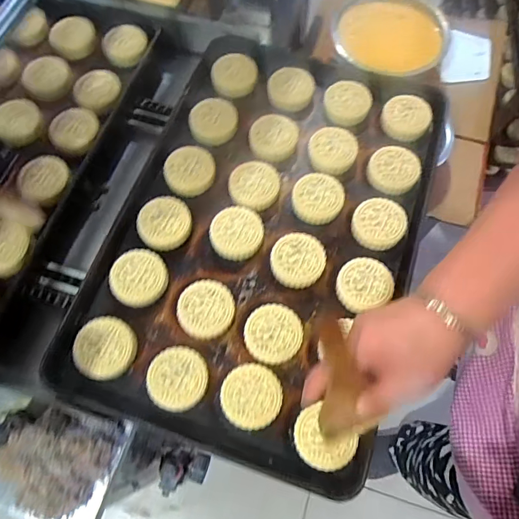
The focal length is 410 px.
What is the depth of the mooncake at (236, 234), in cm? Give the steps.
Edge pixels: (236, 205), (236, 262)
Actual span ≈ 7.7 cm
Span in the image = 262 - 205 = 57 px
Distance = focal length · actual span / span in the image = 410 · 7.7 / 57 = 55.4 cm
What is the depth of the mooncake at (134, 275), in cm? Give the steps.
Edge pixels: (108, 278), (168, 278)
Actual span ≈ 8.0 cm
Span in the image = 168 - 108 = 60 px
Distance = focal length · actual span / span in the image = 410 · 8.0 / 60 = 54.7 cm
